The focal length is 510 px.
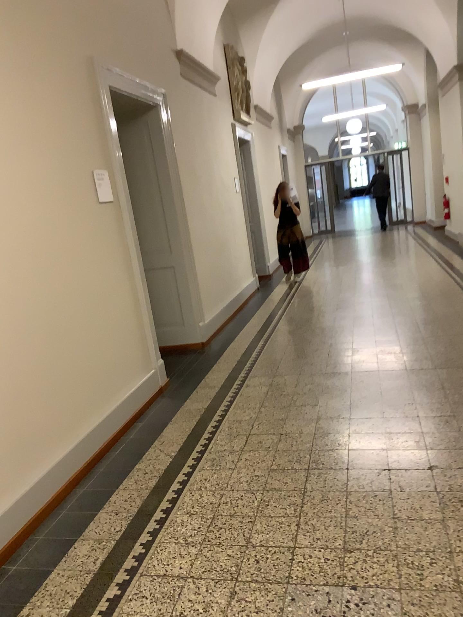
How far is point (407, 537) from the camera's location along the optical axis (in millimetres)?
2062

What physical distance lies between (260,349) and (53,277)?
92.4 inches

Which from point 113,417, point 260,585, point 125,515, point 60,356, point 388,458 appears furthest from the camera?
point 113,417

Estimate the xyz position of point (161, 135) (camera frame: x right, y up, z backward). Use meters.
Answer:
(-0.67, 1.62, -4.84)

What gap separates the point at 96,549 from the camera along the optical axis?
2.27m

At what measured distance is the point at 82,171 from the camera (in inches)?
131

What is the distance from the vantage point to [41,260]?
281 centimetres

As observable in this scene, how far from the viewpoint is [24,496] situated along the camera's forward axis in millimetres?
2484

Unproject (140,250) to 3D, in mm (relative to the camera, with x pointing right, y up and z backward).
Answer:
(-883, 535, -4902)

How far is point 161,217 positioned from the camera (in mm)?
4934

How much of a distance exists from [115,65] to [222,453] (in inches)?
117

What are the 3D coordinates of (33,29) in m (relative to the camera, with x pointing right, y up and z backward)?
(-1.14, 1.60, -2.95)

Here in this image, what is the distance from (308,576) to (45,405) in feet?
5.24

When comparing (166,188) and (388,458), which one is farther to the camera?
(166,188)

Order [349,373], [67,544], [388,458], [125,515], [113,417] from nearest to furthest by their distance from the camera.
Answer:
[67,544], [125,515], [388,458], [113,417], [349,373]

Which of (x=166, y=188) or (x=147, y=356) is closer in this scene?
(x=147, y=356)

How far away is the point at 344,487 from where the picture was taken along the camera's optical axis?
2.45m

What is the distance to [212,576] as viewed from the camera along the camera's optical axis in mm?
2006

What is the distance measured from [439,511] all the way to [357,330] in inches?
111

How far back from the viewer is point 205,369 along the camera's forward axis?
451 cm

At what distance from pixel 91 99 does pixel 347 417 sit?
8.95 feet

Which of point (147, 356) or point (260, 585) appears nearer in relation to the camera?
point (260, 585)

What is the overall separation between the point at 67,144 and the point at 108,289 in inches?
38.1
